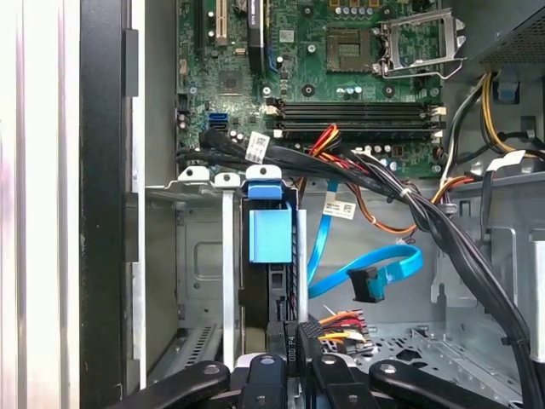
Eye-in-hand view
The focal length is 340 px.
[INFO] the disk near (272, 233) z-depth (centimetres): 16.7
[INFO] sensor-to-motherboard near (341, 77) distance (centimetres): 31.3
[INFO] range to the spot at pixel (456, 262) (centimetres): 21.2
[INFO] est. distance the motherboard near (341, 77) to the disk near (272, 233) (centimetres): 20.8
